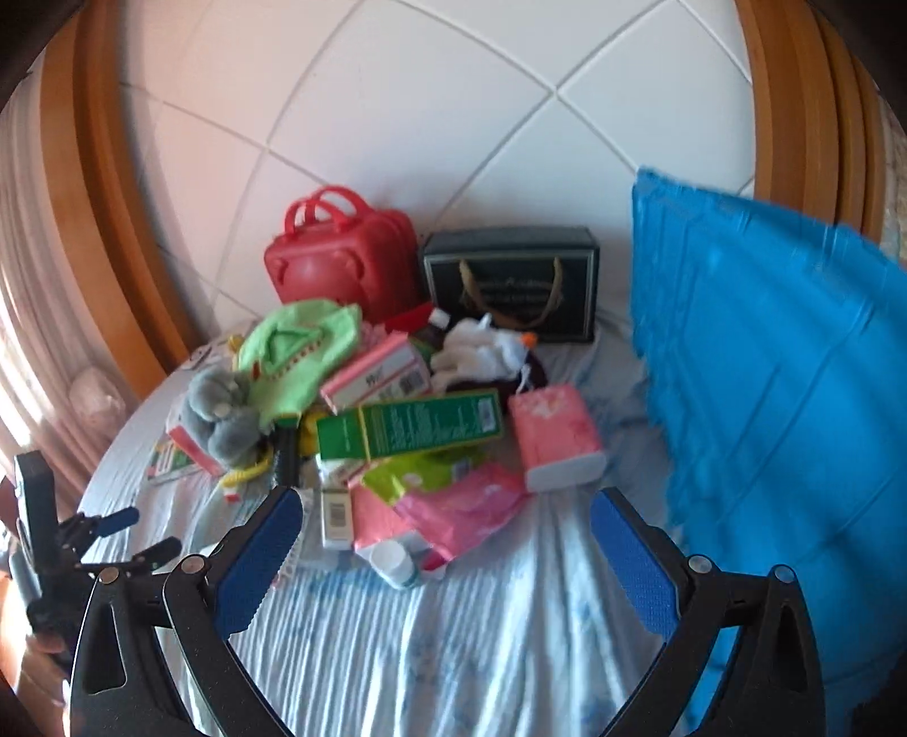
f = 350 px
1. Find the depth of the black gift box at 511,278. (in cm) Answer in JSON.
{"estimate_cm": 50.6}
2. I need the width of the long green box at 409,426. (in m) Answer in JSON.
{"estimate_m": 0.049}
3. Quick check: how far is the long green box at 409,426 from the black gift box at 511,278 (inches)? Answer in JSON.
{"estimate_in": 12.0}
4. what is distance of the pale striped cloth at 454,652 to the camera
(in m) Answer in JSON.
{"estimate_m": 0.247}
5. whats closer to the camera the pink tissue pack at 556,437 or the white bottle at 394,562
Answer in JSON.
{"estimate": "white bottle"}
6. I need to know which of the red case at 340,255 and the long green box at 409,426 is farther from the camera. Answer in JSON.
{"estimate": "red case"}
